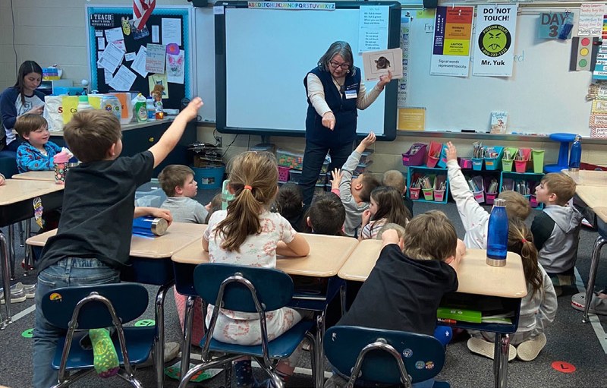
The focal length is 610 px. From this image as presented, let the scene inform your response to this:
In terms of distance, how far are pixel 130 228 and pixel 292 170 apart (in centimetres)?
408

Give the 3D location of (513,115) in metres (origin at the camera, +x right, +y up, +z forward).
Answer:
(2.00, 0.75, 5.79)

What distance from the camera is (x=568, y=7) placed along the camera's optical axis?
17.9 feet

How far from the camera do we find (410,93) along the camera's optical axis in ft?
19.5

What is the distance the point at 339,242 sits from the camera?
2418mm

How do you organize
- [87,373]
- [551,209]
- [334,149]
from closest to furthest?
1. [87,373]
2. [551,209]
3. [334,149]

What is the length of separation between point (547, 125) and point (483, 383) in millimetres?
3768

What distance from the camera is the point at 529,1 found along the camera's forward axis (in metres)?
5.52

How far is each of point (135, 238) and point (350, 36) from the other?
13.1 feet

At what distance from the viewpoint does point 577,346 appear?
9.77 ft

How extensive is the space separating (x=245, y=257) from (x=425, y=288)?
0.61 m

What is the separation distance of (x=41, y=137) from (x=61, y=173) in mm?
757

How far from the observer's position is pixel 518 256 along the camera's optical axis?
227 centimetres

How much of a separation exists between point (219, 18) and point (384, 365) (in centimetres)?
504

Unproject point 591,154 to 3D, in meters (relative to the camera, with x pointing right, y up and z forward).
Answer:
(2.68, 0.37, 5.66)

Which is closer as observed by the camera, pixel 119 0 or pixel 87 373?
pixel 87 373

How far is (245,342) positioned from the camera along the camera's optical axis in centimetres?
207

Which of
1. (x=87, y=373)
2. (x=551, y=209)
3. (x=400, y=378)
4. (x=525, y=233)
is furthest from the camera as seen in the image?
(x=551, y=209)

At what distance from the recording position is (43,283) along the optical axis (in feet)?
6.97

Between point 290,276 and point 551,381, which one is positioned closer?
point 290,276

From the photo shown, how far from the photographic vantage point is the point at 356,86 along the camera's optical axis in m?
4.29

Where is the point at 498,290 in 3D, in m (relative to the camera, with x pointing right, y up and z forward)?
(0.60, -0.30, 1.88)

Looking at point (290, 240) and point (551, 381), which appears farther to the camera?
point (551, 381)
